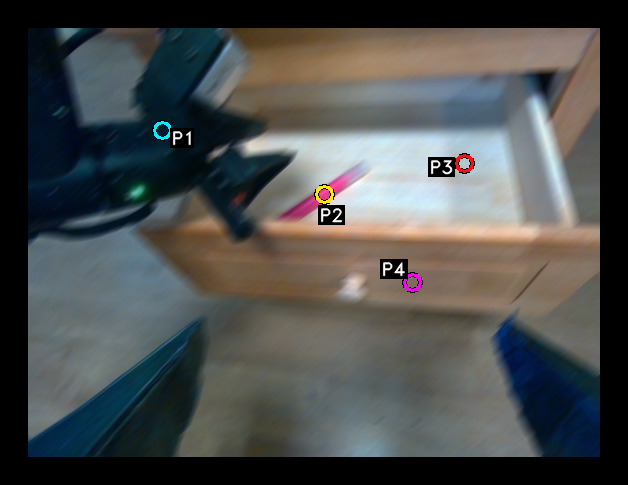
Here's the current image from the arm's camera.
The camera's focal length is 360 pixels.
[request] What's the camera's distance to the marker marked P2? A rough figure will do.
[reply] 403 mm.
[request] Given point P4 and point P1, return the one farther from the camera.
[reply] Point P4.
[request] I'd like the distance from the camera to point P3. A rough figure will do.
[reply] 406 mm.
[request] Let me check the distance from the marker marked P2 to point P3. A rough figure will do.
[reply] 164 mm.
